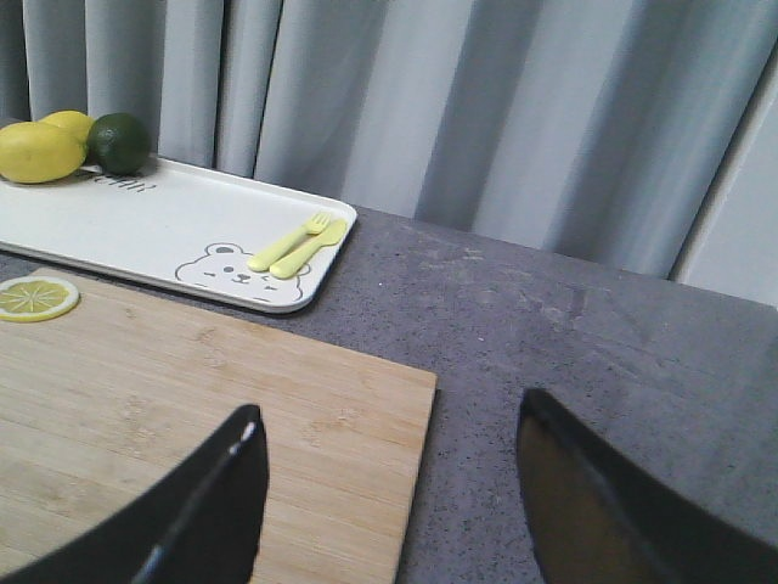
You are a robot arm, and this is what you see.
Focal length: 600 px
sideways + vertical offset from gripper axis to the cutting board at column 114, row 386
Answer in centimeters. 17.3 left, 12.4 down
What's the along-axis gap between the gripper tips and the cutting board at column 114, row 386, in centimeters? 22.9
